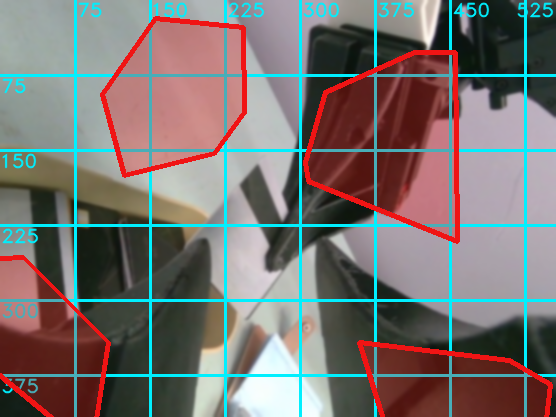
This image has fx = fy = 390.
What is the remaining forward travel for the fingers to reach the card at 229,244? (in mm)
16 millimetres forward.
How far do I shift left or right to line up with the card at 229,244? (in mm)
Close to 15 millimetres left.
